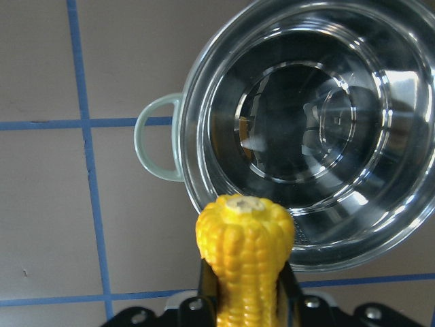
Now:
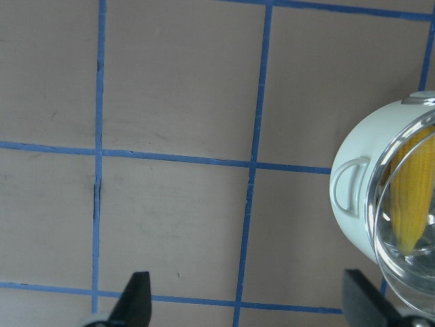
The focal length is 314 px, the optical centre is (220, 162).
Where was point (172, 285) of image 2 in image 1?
[20, 286]
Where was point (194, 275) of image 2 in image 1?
[44, 271]
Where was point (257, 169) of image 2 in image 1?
[92, 129]
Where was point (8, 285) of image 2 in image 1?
out of view
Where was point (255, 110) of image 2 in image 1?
[70, 47]
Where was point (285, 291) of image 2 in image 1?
[163, 275]
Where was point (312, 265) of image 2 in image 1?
[189, 241]
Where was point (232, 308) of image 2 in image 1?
[102, 302]
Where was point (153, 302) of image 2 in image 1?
[4, 307]
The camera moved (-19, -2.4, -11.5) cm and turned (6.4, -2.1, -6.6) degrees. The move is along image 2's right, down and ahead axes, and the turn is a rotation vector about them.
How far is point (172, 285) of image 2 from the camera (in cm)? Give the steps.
Match in image 1: (20, 286)
Lens distortion: small
Corrected for the turn = (20, 286) rotated by (-6.4, 2.1, 6.6) degrees = (12, 301)
Shift in x = 12 - 172 = -160 px
Pixels from centre = 12 - 220 = -208 px
Depth = (focal length * move right - pixels from centre * move ahead) / shift = (314 * (-19) - (-208) * (-11.5)) / (-160) = (-5966 - 2392) / (-160) = -8358 / (-160) = 52.2 cm
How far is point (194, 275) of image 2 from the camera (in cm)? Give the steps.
Match in image 1: (44, 271)
Lens distortion: small
Corrected for the turn = (44, 271) rotated by (-6.4, 2.1, 6.6) degrees = (38, 288)
Shift in x = 38 - 194 = -156 px
Pixels from centre = 38 - 220 = -182 px
Depth = (focal length * move right - pixels from centre * move ahead) / shift = (314 * (-19) - (-182) * (-11.5)) / (-156) = (-5966 - 2093) / (-156) = -8059 / (-156) = 51.7 cm
